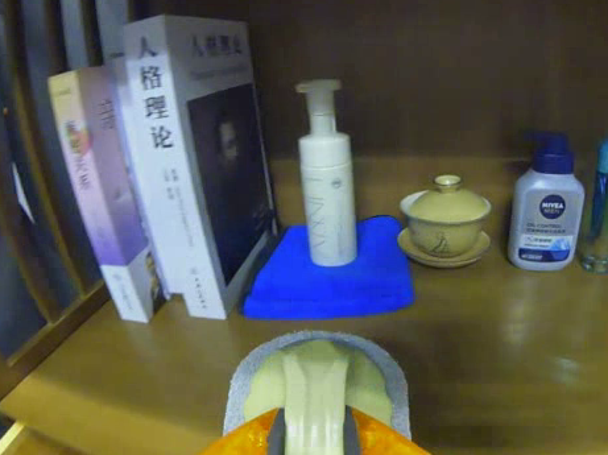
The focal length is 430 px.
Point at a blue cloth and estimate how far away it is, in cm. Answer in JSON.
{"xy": [304, 293], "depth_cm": 34.7}
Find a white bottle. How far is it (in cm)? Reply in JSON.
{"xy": [550, 190], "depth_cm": 32.0}
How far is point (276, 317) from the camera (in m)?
0.344
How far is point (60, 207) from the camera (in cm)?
32.9
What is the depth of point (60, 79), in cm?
25.3
